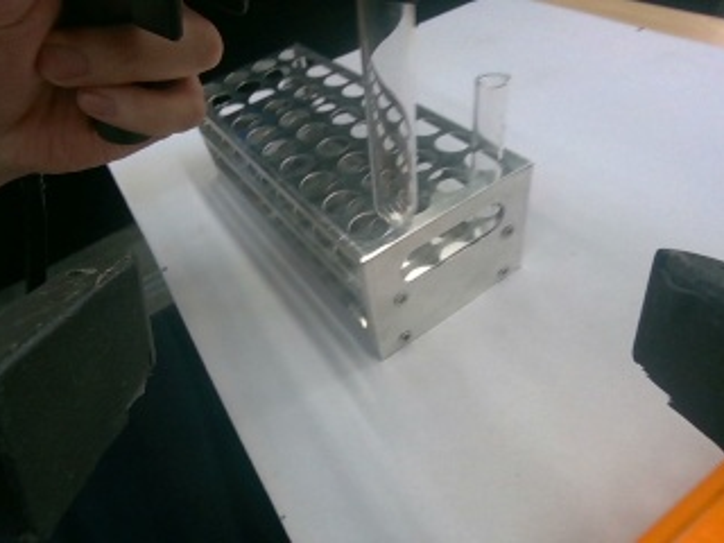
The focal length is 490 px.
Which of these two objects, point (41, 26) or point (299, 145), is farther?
point (299, 145)

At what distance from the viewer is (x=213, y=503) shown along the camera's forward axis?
9.49 inches

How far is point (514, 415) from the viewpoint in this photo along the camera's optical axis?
226 millimetres

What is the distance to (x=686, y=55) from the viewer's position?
0.429 metres

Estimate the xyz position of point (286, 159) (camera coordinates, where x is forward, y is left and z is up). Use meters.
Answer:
(0.274, 0.042, 0.062)

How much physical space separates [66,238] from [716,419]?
1532mm

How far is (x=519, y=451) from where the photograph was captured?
0.704 feet

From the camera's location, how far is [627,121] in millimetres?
374

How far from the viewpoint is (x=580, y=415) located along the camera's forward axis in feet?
0.728

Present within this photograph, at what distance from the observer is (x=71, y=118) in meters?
0.198

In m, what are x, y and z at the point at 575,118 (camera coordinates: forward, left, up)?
(0.386, -0.168, 0.120)

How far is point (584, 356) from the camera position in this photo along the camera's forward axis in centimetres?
24.2

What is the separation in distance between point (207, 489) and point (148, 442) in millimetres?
65

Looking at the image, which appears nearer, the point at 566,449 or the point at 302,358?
the point at 566,449

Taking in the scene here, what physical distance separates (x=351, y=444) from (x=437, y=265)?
0.094m

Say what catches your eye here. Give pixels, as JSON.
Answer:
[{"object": "held tube", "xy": [388, 111]}]

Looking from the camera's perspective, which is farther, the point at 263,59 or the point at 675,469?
the point at 263,59

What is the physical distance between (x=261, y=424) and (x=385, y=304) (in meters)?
0.087
